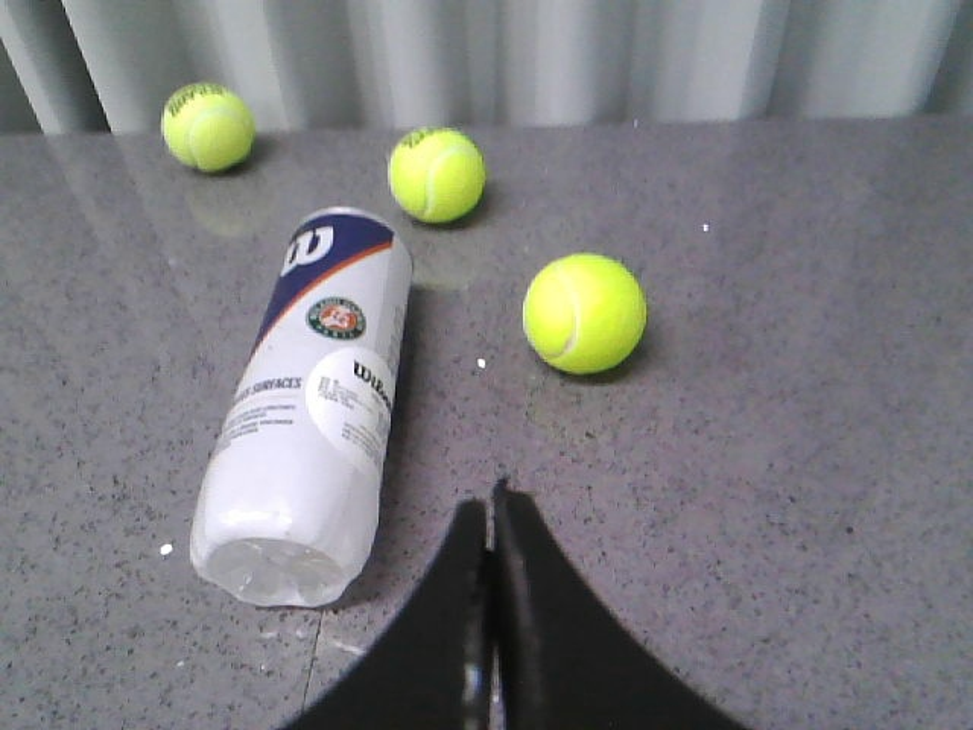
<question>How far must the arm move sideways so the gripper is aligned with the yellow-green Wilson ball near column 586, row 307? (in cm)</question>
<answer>right by 4.9 centimetres</answer>
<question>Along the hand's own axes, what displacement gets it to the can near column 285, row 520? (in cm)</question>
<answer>left by 7.9 centimetres; down by 9.0 centimetres; forward by 14.5 centimetres</answer>
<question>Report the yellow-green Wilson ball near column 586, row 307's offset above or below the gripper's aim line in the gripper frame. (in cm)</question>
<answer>down by 4.6 centimetres</answer>
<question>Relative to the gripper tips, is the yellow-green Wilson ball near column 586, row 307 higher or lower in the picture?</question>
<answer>higher</answer>
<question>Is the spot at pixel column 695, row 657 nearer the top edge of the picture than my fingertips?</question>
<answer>no</answer>
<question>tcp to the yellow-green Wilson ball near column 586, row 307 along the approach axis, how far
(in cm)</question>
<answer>27.1 centimetres</answer>
